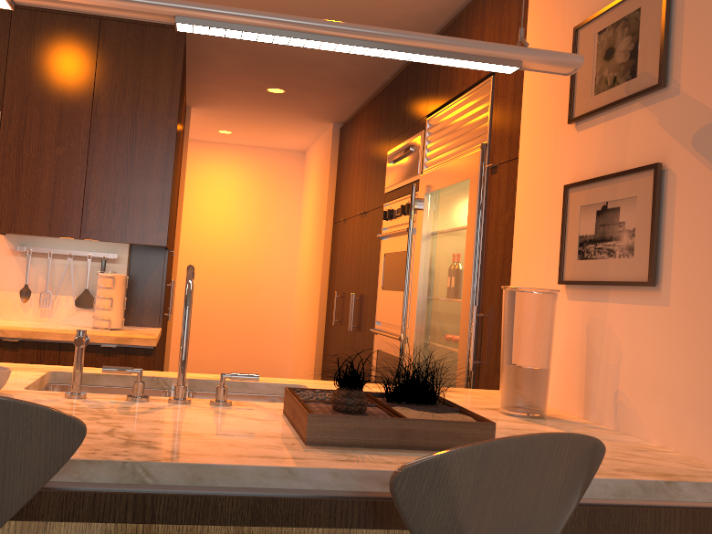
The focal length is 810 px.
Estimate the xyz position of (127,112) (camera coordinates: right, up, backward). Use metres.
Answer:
(-1.21, 0.81, -4.22)

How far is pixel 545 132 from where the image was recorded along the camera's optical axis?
266 centimetres

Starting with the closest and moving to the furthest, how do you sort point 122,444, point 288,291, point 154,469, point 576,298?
point 154,469, point 122,444, point 576,298, point 288,291

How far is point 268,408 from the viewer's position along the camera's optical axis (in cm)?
200

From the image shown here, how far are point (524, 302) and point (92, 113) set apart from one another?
2.84 m

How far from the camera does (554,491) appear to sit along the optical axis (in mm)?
1168

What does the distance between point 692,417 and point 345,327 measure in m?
4.11

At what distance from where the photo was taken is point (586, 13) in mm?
2434

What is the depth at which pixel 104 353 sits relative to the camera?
12.6 ft

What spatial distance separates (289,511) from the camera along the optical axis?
1.38m

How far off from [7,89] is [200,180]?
156 inches

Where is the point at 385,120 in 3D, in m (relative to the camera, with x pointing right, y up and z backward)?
(0.19, 0.92, -5.09)

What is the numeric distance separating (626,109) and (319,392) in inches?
43.5

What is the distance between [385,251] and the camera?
478 centimetres

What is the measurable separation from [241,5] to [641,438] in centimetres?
292

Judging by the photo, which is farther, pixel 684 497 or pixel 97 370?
pixel 97 370

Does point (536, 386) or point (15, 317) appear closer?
point (536, 386)

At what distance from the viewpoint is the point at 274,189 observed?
8217mm

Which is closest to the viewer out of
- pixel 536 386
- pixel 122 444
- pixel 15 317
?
pixel 122 444

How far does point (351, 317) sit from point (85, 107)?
2224 mm

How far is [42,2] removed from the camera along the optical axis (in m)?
1.87

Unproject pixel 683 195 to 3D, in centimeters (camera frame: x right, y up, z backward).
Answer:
(76, 17, -189)

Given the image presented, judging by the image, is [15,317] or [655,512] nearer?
[655,512]
